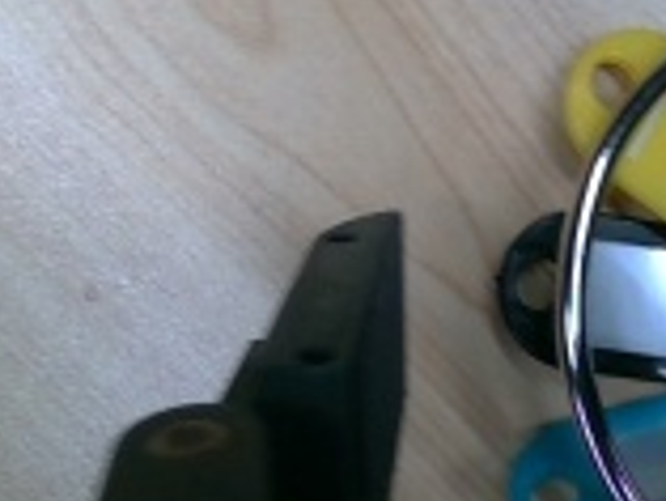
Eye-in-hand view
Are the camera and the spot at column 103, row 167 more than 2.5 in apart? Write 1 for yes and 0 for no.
1

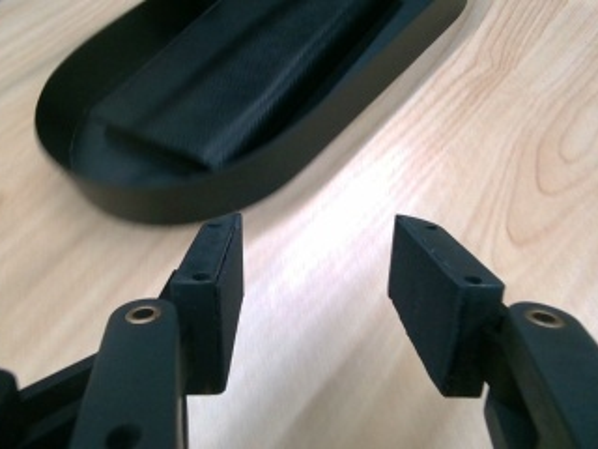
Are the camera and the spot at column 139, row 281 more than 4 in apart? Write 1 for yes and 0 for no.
1

